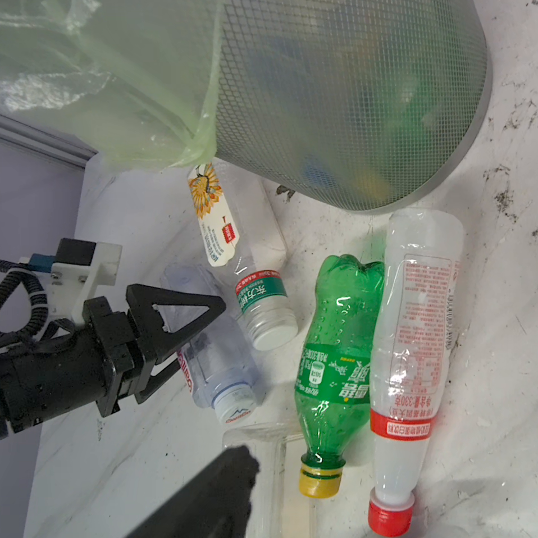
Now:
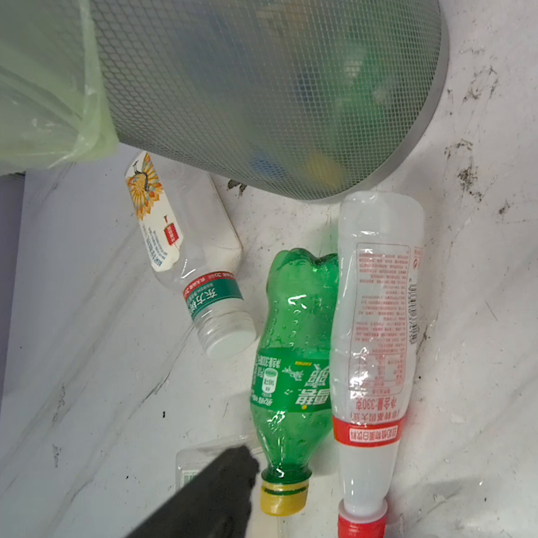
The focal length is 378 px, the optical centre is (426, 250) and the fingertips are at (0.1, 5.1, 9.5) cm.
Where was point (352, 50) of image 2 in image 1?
[408, 80]
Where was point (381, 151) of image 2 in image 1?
[424, 171]
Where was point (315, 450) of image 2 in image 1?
[349, 442]
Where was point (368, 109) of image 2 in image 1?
[416, 133]
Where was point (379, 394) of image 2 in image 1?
[417, 393]
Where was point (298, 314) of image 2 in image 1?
[345, 314]
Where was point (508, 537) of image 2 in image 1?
[527, 536]
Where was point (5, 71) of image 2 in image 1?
[149, 99]
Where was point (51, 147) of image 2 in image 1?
[160, 155]
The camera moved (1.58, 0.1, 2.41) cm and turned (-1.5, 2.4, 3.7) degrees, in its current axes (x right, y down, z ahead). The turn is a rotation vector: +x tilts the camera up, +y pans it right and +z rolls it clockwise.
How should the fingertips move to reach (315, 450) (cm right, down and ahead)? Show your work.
Match in image 1: (349, 442)
Lens distortion: small
Corrected for the turn = (349, 442) rotated by (1.5, -2.4, -3.7) degrees = (346, 436)
Shift in x = 346 − 315 = 31 px
Pixels from centre = 346 − 426 = -80 px
Depth = (focal length × move right − pixels from centre × move ahead) ÷ shift = (378 × 1.58 − (-80) × 2.41) ÷ 31 = (597.24 − (-192.8)) ÷ 31 = 790.04 ÷ 31 = 25.5 cm
Right of the camera ≈ -7.5 cm
Down from the camera ≈ 12.6 cm
From the fingertips = (right, down, depth) − fingertips = (-7.5, 12.6, 25.5) − (0.1, 5.1, 9.5) = (-7.6, 7.5, 16.0) cm
Is that point where the fingertips would close? no
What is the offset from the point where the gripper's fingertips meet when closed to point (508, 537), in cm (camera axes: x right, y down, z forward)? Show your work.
Match in image 1: (527, 536)
Lens distortion: small
Corrected for the turn = (527, 536) rotated by (1.5, -2.4, -3.7) degrees = (526, 511)
Shift in y = 511 − 537 = -26 px
Pixels from centre = 511 − 250 = 261 px
Depth = (focal length × move down − pixels from centre × move ahead) ÷ shift = (378 × 0.1 − 261 × 2.41) ÷ (-26) = (37.8 − 629.01) ÷ (-26) = -591.21 ÷ (-26) = 22.7 cm
Right of the camera ≈ 4.9 cm
Down from the camera ≈ 16.1 cm
From the fingertips = (right, down, depth) − fingertips = (4.9, 16.1, 22.7) − (0.1, 5.1, 9.5) = (4.8, 11.0, 13.2) cm
Is that point where the fingertips would close? no
